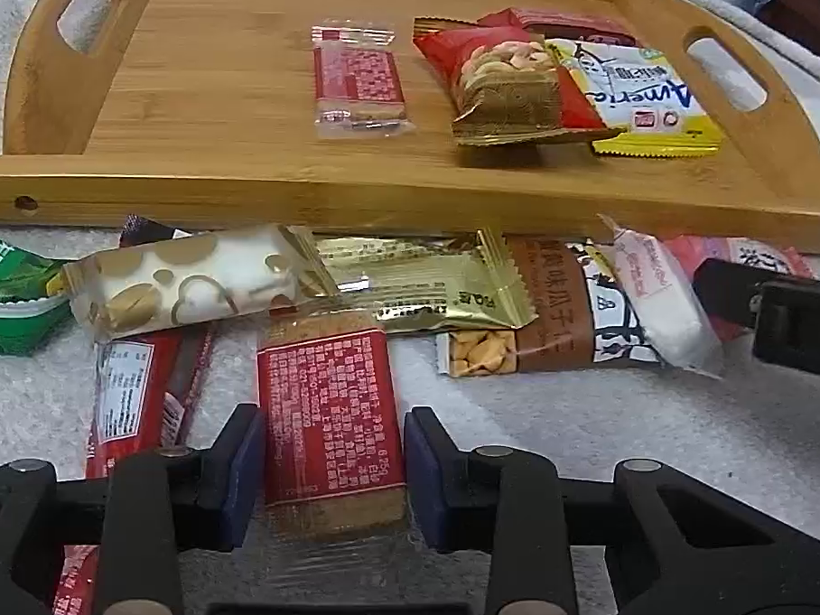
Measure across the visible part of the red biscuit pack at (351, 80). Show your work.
Real span ≈ 3.7 cm
Opposite edges: (314, 82), (400, 78)
Span in pixels = √((400 - 314)² + (82 - 78)²) = 86 px
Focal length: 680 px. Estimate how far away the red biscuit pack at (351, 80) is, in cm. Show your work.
Distance from the camera = focal length × real span / span in pixels = 680 × 3.7 / 86 = 29.3 cm
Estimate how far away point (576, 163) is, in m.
0.261
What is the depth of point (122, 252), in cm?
16.8
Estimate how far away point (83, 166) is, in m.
0.199
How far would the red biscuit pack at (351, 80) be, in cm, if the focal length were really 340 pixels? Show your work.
Distance from the camera = focal length × real span / span in pixels = 340 × 3.7 / 86 = 14.6 cm
